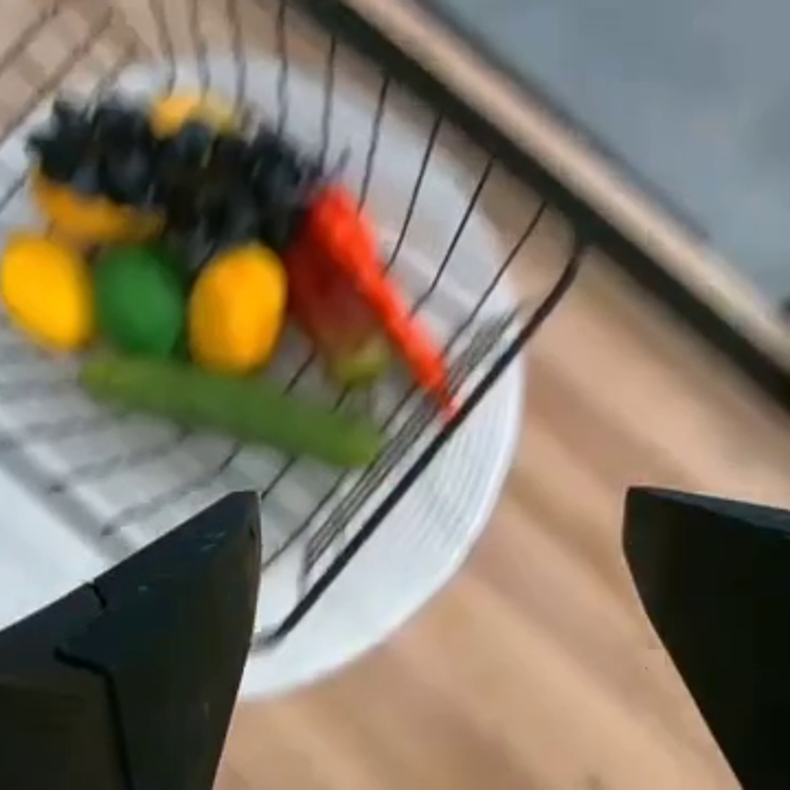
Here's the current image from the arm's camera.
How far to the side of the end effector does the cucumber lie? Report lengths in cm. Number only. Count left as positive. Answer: 8.9
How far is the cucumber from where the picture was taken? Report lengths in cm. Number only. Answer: 37.2
